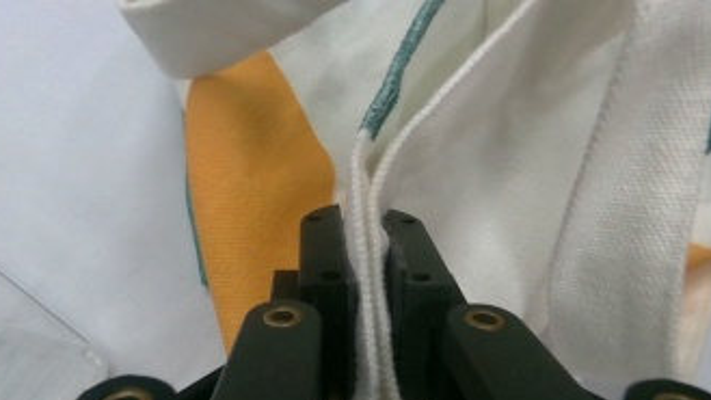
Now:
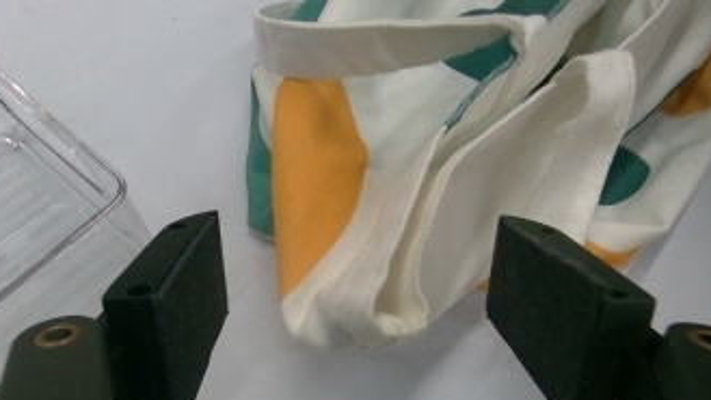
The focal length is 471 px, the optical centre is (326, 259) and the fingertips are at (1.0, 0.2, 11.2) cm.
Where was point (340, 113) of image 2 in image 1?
[281, 112]
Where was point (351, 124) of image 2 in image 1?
[301, 125]
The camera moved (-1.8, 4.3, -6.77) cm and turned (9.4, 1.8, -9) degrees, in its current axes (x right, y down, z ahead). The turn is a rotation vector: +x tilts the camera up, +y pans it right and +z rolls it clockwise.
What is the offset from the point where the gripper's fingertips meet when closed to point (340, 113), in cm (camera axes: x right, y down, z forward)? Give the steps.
In image 1: (281, 112)
Lens distortion: small
With the camera's turn undone = (281, 112) rotated by (-9.4, -1.8, 9) degrees = (285, 187)
Parallax in y = 187 − 113 = 74 px
Pixels from centre = 187 − 259 = -72 px
Depth = (focal length × move down − pixels from centre × move ahead) ÷ parallax = (471 × 4.3 − (-72) × (-6.77)) ÷ 74 = (2025.3 − 487.44) ÷ 74 = 1537.86 ÷ 74 = 20.8 cm
Right of the camera = (x − centre x) × depth ÷ focal length = (340 − 326) × 20.8 ÷ 471 = 0.6 cm
Down from the camera = (y − centre y) × depth ÷ focal length = (113 − 259) × 20.8 ÷ 471 = -6.4 cm
From the fingertips = (right, down, depth) − fingertips = (0.6, -6.4, 20.8) − (1.0, 0.2, 11.2) = (-0.4, -6.6, 9.6) cm
If I closed now, would that point be between the fingertips? no
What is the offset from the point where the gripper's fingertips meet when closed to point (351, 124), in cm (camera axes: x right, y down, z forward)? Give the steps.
In image 1: (301, 125)
Lens distortion: small
With the camera's turn undone = (301, 125) rotated by (-9.4, -1.8, 9) degrees = (302, 202)
Parallax in y = 202 − 124 = 78 px
Pixels from centre = 202 − 259 = -57 px
Depth = (focal length × move down − pixels from centre × move ahead) ÷ parallax = (471 × 4.3 − (-57) × (-6.77)) ÷ 78 = (2025.3 − 385.89) ÷ 78 = 1639.41 ÷ 78 = 21.0 cm
Right of the camera = (x − centre x) × depth ÷ focal length = (351 − 326) × 21.0 ÷ 471 = 1.1 cm
Down from the camera = (y − centre y) × depth ÷ focal length = (124 − 259) × 21.0 ÷ 471 = -6.0 cm
From the fingertips = (right, down, depth) − fingertips = (1.1, -6.0, 21.0) − (1.0, 0.2, 11.2) = (0.1, -6.2, 9.8) cm
If I closed now, would that point be between the fingertips? no
